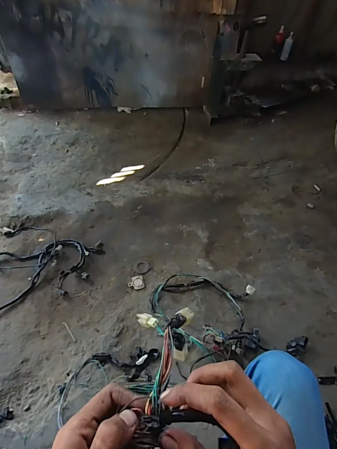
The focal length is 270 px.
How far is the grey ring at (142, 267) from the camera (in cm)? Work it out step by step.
Opposite edges: (133, 267), (150, 267)
Real span: about 5.9 cm
Apparent span = 150 - 133 = 17 px
Depth = focal length * real span / apparent span = 270 * 5.9 / 17 = 93.7 cm
